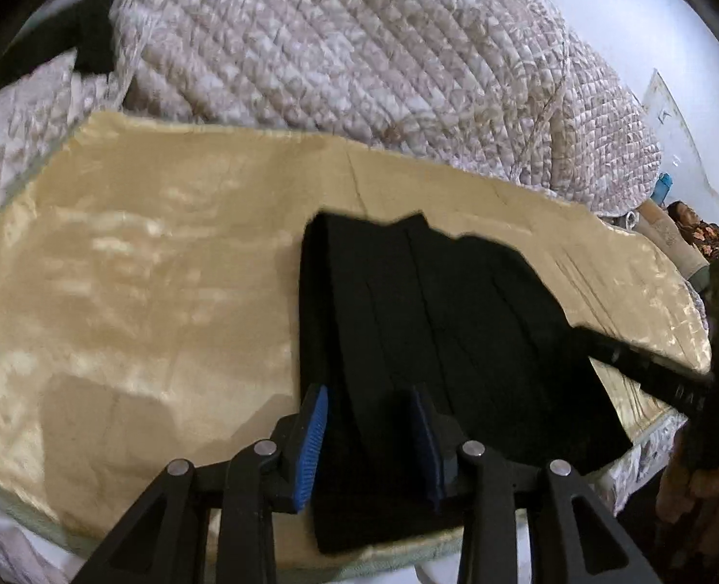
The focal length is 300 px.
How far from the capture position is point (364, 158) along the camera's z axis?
14.91 inches

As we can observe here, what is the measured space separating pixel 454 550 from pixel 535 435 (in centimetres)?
7.7

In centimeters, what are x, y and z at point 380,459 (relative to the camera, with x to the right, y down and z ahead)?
(0.9, 7.1, 11.2)

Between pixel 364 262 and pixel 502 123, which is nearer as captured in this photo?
pixel 364 262

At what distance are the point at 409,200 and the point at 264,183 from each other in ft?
0.52

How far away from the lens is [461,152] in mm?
510

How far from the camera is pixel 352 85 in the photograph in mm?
395

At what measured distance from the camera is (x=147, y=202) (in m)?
0.21

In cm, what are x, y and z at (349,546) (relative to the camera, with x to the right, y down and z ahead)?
(-0.5, 10.3, 8.8)

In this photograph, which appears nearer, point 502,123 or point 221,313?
point 221,313

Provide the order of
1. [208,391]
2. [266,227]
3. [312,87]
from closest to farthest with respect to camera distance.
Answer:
[208,391], [266,227], [312,87]

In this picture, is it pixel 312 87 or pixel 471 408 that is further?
pixel 312 87

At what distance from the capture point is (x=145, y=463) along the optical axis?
0.09 metres

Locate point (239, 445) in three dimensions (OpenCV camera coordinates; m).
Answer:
(-0.053, 0.066, 0.111)

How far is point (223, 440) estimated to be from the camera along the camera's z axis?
11.0 centimetres

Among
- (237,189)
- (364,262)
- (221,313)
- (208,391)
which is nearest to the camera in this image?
(208,391)

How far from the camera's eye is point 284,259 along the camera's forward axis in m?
0.20

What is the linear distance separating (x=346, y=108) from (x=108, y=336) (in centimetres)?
44.5

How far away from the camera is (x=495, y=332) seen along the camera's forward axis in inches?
7.20

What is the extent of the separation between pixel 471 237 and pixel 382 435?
0.20 metres

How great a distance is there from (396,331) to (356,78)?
1.417 feet

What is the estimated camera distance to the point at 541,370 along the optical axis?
16.3 cm

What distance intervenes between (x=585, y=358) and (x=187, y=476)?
208 millimetres
